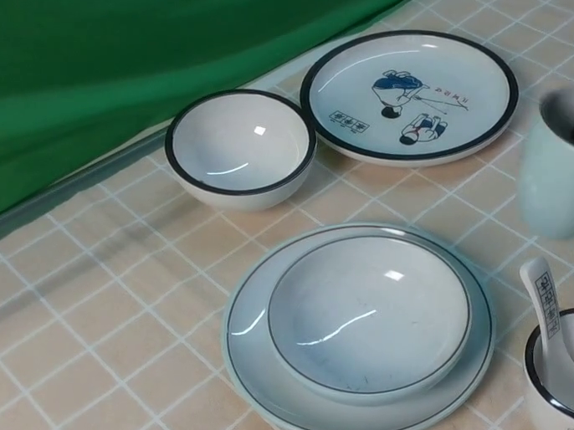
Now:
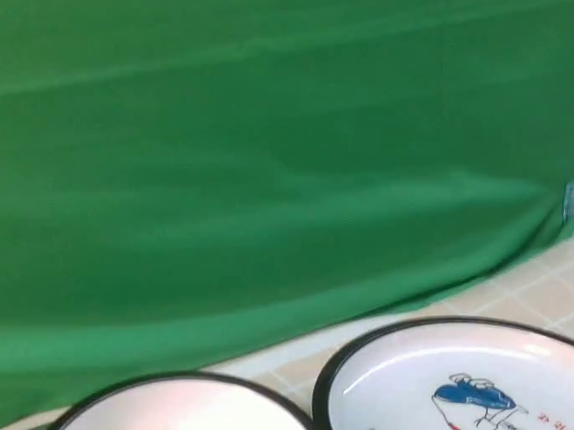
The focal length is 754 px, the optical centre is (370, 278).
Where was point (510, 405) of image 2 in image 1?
[419, 85]
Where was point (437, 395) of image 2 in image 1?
[375, 85]
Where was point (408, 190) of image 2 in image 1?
out of view
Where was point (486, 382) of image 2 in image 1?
[405, 73]
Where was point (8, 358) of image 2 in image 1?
[127, 97]
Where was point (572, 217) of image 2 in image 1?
out of view
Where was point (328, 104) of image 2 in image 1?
out of view
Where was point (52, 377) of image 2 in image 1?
[151, 105]
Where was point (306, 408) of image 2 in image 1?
[297, 103]
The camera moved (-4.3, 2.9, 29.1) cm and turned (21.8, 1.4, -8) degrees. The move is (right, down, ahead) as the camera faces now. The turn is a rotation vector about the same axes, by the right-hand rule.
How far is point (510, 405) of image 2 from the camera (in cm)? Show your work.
In image 1: (419, 85)
Lens distortion: small
Without the rotation = (419, 85) rotated by (-21.8, -1.4, 8) degrees = (405, 383)
Disparity in x = 405 - 510 = -105 px
Pixels from centre = 405 - 370 = 35 px
Depth = (focal length * move right - pixels from centre * move ahead) / disparity = (754 * (-4.3) - 35 * 29.1) / (-105) = (-3242.2 - 1018.5) / (-105) = -4260.7 / (-105) = 40.6 cm
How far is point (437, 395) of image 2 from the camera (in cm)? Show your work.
In image 1: (375, 85)
Lens distortion: small
Without the rotation = (375, 85) rotated by (-21.8, -1.4, 8) degrees = (363, 377)
Disparity in x = 363 - 437 = -74 px
Pixels from centre = 363 - 370 = -7 px
Depth = (focal length * move right - pixels from centre * move ahead) / disparity = (754 * (-4.3) - (-7) * 29.1) / (-74) = (-3242.2 - (-203.7)) / (-74) = -3038.5 / (-74) = 41.1 cm
